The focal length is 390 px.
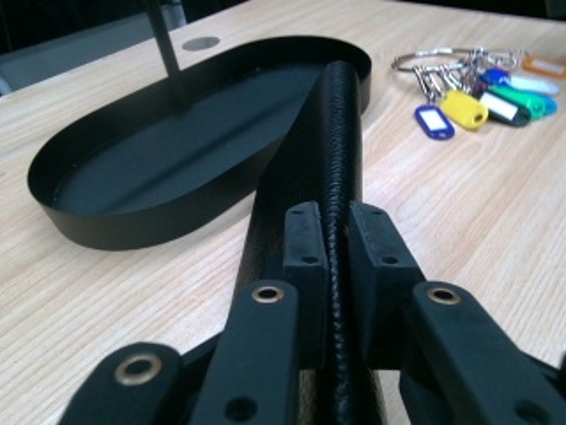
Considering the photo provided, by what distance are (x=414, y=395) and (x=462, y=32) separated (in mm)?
477

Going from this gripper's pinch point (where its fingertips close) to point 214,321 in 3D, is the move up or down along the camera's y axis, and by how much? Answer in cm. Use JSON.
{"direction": "down", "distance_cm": 4.9}

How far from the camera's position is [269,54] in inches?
15.89

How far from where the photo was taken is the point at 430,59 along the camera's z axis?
395mm

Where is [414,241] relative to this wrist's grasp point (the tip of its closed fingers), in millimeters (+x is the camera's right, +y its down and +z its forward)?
(63, 9, 108)

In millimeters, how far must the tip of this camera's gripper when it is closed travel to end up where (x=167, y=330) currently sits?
124

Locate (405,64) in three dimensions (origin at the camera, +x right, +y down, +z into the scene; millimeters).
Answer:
(128, -153, 393)

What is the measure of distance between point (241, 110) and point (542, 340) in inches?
11.22

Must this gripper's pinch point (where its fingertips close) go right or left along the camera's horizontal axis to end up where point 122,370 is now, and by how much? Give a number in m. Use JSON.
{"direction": "left", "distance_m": 0.037}

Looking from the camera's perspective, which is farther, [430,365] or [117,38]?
[117,38]

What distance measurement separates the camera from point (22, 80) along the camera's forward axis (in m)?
1.462

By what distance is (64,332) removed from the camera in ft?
0.671

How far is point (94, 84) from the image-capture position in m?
0.446

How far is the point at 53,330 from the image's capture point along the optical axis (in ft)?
0.678

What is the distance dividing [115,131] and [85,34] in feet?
4.911

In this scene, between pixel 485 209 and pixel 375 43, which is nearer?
pixel 485 209

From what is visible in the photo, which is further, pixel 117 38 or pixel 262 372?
pixel 117 38

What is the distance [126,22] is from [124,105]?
5.079 ft

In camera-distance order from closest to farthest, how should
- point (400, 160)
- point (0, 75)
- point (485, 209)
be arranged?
point (485, 209) < point (400, 160) < point (0, 75)

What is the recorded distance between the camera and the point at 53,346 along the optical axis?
19.9 centimetres

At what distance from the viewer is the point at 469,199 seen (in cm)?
24.1

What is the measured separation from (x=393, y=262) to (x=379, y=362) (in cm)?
2.1

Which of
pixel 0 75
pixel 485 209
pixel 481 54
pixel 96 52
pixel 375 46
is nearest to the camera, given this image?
pixel 485 209

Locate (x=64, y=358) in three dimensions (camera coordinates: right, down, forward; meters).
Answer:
(-0.108, 0.073, 0.193)

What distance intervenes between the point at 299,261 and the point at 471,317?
33 millimetres

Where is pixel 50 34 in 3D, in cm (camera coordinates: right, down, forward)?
(-90.6, -69.4, 151.8)

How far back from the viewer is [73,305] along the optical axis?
0.711 ft
